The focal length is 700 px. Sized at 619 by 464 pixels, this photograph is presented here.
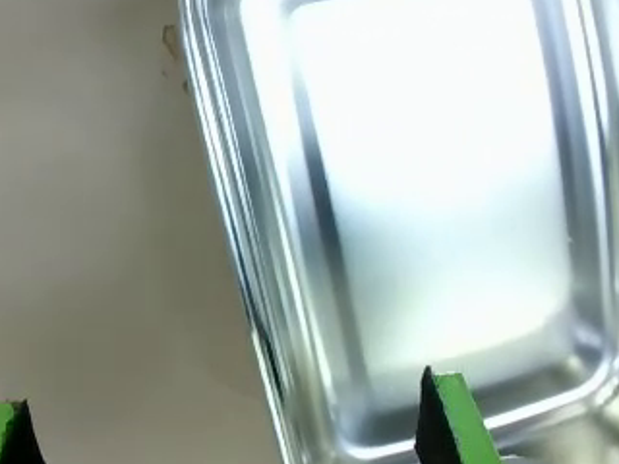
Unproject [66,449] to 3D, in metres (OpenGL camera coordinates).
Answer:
(-0.078, -0.073, -0.214)

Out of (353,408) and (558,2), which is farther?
(353,408)

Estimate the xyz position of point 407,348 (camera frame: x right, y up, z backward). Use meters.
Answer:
(0.031, -0.036, -0.217)

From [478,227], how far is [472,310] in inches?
1.05

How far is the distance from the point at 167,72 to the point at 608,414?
0.599 ft

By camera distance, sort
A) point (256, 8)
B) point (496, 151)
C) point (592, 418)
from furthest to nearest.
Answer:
point (592, 418) > point (496, 151) > point (256, 8)

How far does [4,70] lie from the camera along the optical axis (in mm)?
182

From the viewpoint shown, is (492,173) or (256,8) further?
(492,173)

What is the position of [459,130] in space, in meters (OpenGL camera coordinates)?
(0.044, 0.029, -0.202)

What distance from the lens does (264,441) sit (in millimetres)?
221

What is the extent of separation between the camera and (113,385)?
210 mm

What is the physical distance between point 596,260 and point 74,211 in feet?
0.54

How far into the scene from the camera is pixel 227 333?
0.21 meters

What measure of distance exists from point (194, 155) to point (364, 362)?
0.270 feet

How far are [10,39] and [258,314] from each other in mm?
104

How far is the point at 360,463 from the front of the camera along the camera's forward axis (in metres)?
0.22

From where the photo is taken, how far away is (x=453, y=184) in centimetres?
20.6

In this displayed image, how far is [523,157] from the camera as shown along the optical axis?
0.21 metres

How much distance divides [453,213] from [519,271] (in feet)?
0.10

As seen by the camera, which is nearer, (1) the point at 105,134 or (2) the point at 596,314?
(1) the point at 105,134

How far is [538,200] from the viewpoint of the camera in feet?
0.69

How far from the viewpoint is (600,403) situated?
22.9cm

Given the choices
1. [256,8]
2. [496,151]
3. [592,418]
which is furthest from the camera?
[592,418]
